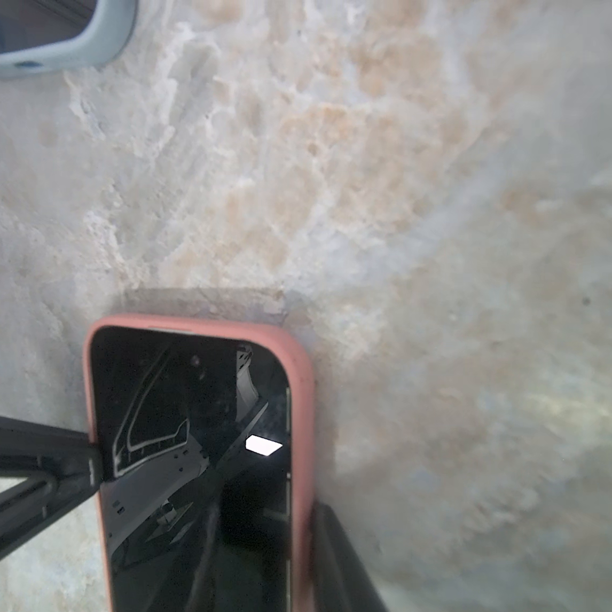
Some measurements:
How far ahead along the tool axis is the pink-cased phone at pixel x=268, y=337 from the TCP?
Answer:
1.1 centimeters
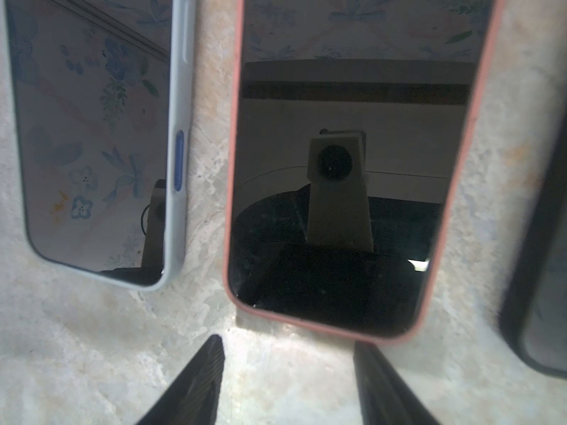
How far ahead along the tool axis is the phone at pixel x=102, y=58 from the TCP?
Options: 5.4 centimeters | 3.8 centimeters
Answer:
3.8 centimeters
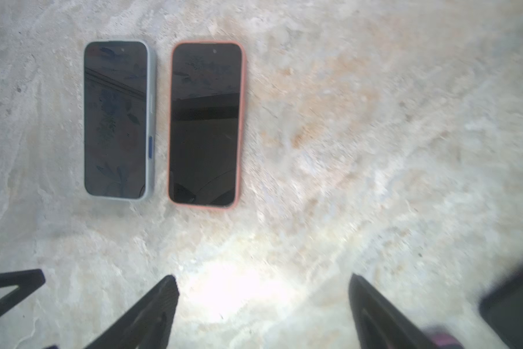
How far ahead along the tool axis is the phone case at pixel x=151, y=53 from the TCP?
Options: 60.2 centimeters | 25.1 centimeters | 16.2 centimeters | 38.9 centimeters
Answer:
16.2 centimeters
